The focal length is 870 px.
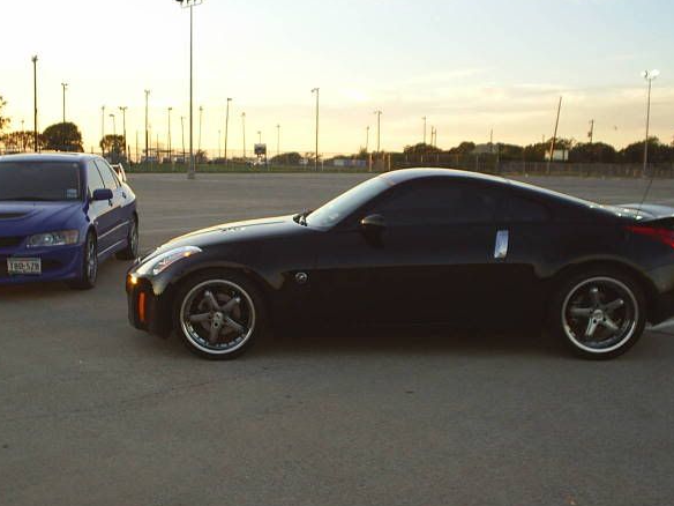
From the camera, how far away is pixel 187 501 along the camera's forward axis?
362cm

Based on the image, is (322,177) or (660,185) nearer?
(660,185)

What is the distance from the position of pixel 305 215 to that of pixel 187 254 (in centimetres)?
128

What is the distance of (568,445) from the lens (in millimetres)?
4421

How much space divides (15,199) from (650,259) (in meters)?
6.67

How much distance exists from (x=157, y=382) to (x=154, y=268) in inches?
42.3

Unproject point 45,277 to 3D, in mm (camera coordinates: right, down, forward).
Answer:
(-2914, 247, 8571)

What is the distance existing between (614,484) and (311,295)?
108 inches

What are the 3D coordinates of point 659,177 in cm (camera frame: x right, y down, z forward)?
(2627, -614, 7216)

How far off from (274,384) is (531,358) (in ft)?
6.40

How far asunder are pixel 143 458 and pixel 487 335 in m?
3.59

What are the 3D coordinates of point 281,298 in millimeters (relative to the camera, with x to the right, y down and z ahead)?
(-397, 323, 6135)

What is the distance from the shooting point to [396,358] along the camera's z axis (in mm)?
6199

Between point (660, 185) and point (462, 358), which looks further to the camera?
point (660, 185)

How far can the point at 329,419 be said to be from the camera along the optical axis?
4779mm

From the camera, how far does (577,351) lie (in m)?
6.25

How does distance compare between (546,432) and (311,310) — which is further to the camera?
(311,310)

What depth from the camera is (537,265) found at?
6.26m

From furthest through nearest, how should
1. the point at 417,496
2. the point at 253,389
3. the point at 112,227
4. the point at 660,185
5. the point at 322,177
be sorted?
1. the point at 322,177
2. the point at 660,185
3. the point at 112,227
4. the point at 253,389
5. the point at 417,496

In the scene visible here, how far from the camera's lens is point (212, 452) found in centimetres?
423

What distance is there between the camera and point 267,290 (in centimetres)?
614

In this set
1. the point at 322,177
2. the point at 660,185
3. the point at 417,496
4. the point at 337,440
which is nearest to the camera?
the point at 417,496

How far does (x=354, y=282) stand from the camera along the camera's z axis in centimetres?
617
